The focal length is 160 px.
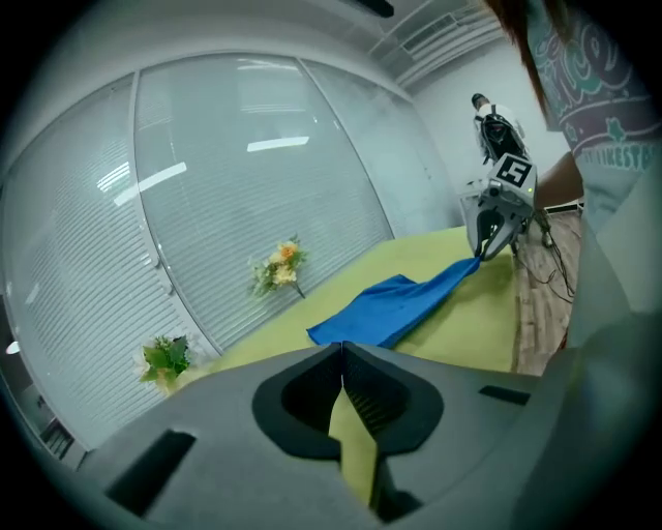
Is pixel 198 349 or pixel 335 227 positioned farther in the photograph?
pixel 335 227

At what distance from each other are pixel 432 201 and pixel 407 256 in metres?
1.351

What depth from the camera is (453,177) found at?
1.902 m

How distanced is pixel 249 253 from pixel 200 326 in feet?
1.002

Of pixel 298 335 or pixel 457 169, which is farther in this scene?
pixel 457 169

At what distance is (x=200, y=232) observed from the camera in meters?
0.423

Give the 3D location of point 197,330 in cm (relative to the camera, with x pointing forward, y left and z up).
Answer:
(38.6, 44.6, -21.3)

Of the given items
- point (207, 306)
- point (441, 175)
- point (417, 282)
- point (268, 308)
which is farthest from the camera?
point (441, 175)

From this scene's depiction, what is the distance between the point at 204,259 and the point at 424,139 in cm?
262.9

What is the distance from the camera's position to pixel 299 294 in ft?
2.008

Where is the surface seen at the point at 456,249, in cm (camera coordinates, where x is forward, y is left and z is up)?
(39.8, -36.4, 4.5)

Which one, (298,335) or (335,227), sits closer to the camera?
(298,335)

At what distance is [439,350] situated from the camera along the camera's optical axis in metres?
0.179

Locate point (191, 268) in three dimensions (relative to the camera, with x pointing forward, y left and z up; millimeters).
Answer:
(403, 465, -12)

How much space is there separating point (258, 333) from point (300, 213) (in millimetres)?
495

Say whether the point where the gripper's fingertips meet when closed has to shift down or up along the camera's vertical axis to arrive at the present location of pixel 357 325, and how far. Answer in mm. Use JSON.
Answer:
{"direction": "down", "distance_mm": 65}

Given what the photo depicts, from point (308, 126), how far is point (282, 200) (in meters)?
0.479

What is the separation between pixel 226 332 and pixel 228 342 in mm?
35

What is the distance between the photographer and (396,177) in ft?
3.483

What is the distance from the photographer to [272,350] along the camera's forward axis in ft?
1.171

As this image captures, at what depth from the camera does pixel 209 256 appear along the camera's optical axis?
0.439 m

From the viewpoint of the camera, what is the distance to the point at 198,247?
0.417m

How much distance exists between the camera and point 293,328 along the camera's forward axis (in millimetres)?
423

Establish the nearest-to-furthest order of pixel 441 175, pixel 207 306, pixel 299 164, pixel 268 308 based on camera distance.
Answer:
pixel 207 306, pixel 268 308, pixel 299 164, pixel 441 175

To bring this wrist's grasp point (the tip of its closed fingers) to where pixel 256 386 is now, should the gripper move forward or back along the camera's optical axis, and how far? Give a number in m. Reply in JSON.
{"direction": "back", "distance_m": 0.054}

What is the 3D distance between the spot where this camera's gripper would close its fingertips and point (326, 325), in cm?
23.9

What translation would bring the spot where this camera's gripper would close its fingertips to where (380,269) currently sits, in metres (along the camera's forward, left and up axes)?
(0.426, -0.150, 0.037)
